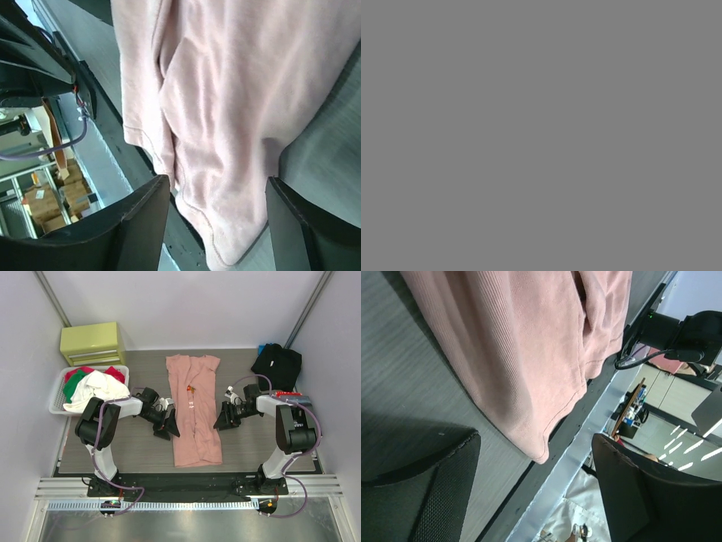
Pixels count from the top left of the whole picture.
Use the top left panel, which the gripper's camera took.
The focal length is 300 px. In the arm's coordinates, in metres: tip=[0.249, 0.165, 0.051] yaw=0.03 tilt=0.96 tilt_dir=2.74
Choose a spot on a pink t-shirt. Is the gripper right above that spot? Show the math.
Pink t-shirt: at (236, 94)
Going straight down, the gripper lands at: (265, 160)
Gap right in the image ≈ -0.023 m
Gap up in the image ≈ 0.033 m
Image right, in the arm's axes = (cos(yaw), sin(yaw)) = (cos(0.03), sin(0.03)) = (1.000, 0.030)
Image up, in the arm's axes = (-sin(yaw), cos(yaw)) = (-0.030, 1.000)
Move = gap right · image right + gap up · image up = -0.023 · (1.000, 0.030) + 0.033 · (-0.030, 1.000) = (-0.024, 0.032) m
New position = tip + move = (0.249, 0.165) + (-0.024, 0.032) = (0.225, 0.197) m
Length of the move = √((-0.024)² + 0.032²) = 0.040 m
Lined up (within 0.02 m)? 0.040 ≥ 0.02, so no
